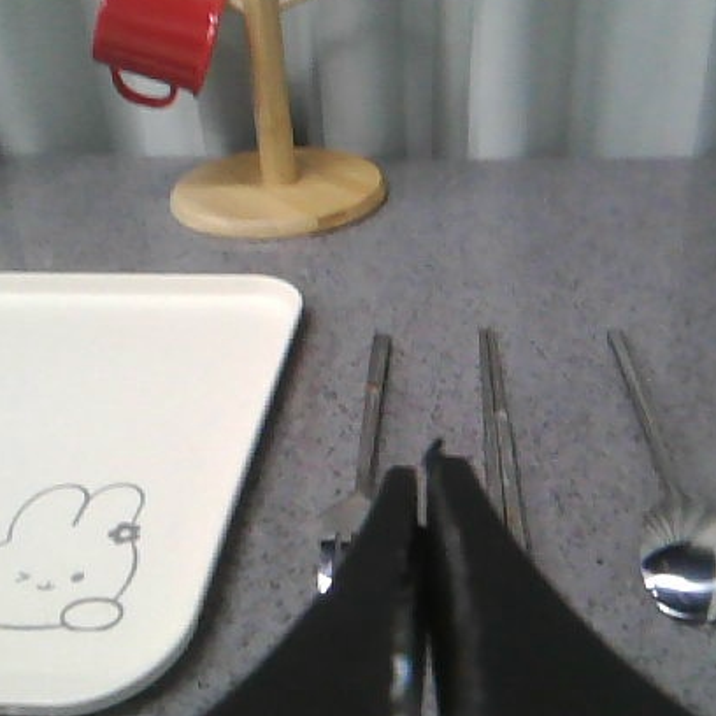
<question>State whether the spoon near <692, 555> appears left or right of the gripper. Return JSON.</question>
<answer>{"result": "right"}</answer>
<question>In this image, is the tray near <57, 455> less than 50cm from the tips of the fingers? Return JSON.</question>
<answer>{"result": true}</answer>
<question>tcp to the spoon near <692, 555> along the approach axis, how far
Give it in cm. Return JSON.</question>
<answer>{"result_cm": 15.9}</answer>
